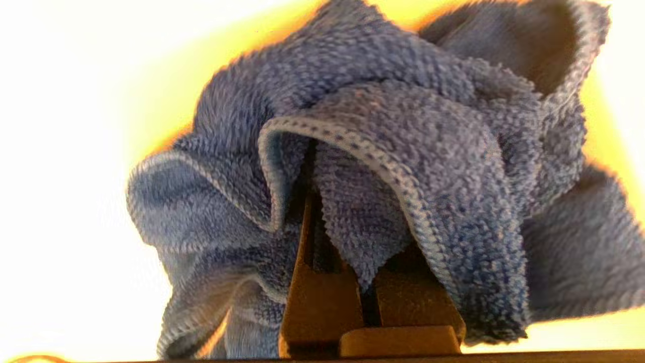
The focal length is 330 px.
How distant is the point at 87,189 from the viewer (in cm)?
17.7

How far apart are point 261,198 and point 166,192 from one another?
0.050 metres

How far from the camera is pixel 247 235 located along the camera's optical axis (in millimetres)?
142

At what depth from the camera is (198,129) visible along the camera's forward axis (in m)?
0.138

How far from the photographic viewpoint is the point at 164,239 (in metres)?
0.151

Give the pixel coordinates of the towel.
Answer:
[403, 166]

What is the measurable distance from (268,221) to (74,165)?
12.3cm

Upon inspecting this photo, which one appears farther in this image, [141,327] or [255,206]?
[141,327]

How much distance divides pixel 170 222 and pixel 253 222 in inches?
1.69

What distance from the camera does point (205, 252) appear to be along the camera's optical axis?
15.1cm

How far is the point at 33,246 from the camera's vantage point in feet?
0.591

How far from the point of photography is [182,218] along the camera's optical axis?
0.149m

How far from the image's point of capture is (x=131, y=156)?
174 mm

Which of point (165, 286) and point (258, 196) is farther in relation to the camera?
point (165, 286)

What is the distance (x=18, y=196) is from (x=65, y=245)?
0.035 meters

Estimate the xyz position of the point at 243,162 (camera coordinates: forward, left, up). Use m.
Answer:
(0.135, 0.034, 0.008)

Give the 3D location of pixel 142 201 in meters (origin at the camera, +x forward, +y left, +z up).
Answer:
(0.150, 0.085, -0.009)

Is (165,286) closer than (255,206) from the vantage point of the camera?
No
